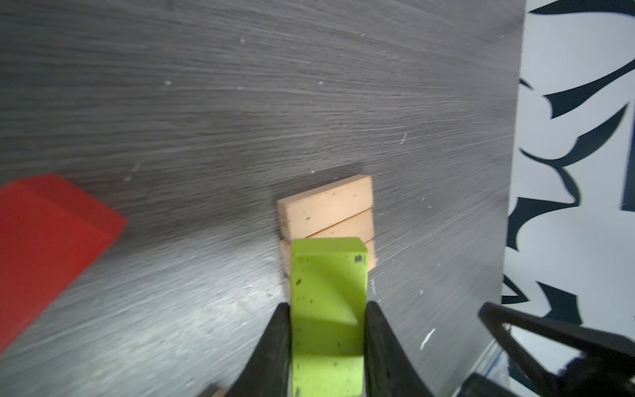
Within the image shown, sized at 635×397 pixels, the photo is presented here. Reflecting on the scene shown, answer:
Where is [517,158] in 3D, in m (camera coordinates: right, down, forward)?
(0.396, -0.059, 0.459)

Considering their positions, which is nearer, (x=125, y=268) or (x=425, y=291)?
(x=125, y=268)

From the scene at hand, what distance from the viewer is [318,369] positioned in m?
0.082

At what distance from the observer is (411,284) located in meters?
0.254

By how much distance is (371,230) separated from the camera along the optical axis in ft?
0.595

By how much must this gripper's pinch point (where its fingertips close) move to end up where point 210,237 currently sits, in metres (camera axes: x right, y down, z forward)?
(-0.064, -0.025, 0.030)

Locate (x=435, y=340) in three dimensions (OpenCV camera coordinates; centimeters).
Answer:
(15.0, 19.5, 30.4)

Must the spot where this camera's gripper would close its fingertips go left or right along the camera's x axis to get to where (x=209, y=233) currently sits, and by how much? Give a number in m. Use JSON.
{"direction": "left", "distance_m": 0.064}

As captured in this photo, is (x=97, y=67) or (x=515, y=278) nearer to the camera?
(x=97, y=67)

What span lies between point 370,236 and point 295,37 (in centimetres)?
14.4

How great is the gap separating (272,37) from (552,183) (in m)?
0.555

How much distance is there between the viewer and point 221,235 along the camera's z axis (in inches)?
5.01

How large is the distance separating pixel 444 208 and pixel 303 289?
255 mm

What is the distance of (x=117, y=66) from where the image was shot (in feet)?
0.311

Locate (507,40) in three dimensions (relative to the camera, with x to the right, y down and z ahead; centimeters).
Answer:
(28.1, -21.5, 34.2)

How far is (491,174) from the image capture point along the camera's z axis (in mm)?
361

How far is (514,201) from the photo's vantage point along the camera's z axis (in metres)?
0.476

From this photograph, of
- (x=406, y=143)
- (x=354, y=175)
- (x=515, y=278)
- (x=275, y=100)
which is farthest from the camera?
(x=515, y=278)

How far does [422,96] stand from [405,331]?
0.245 m

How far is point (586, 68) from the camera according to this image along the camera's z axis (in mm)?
367

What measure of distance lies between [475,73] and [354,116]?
22.4 cm

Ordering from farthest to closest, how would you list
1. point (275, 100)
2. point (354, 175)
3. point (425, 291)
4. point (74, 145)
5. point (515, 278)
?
1. point (515, 278)
2. point (425, 291)
3. point (354, 175)
4. point (275, 100)
5. point (74, 145)

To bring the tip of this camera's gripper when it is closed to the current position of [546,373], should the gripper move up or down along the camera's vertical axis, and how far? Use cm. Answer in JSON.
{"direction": "down", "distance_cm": 6.6}

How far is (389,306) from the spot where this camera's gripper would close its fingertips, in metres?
0.166

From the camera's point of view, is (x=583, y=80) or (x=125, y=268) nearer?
(x=125, y=268)

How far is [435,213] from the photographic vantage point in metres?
0.266

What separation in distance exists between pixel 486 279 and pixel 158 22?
0.522 meters
